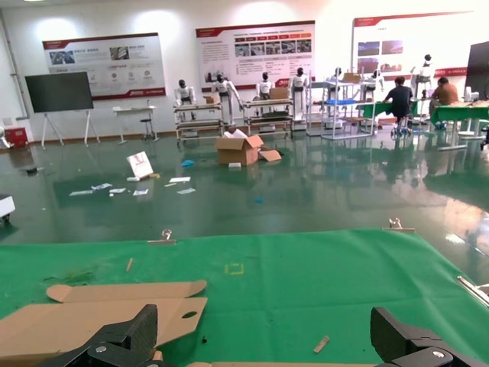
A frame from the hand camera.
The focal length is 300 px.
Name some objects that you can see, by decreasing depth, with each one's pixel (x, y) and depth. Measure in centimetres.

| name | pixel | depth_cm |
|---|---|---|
| white humanoid robot | [263, 87] | 667.4 |
| white humanoid robot | [184, 95] | 664.6 |
| white humanoid robot | [298, 84] | 664.1 |
| white metal cart | [263, 114] | 660.2 |
| white humanoid robot | [225, 89] | 660.1 |
| white metal cart | [186, 130] | 659.2 |
| white poster board | [241, 53] | 657.5 |
| white poster board | [121, 66] | 642.2 |
| black television screen | [57, 92] | 640.2 |
| white humanoid robot | [423, 75] | 640.1 |
| white poster board | [393, 45] | 639.2 |
| red box | [16, 136] | 636.8 |
| white poster board | [140, 164] | 387.2 |
| small cardboard scrap | [324, 341] | 43.3 |
| open cardboard box | [32, 335] | 43.2 |

